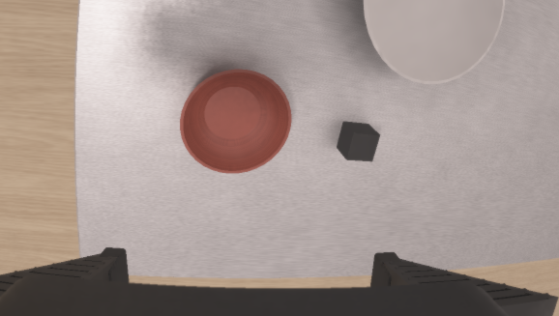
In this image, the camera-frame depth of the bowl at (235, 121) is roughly 16.5 inches.
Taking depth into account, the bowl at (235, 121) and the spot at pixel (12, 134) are 37.5 inches apart.
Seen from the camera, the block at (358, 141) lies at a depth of 17.1 inches.
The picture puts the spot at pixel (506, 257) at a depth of 25.9 inches.
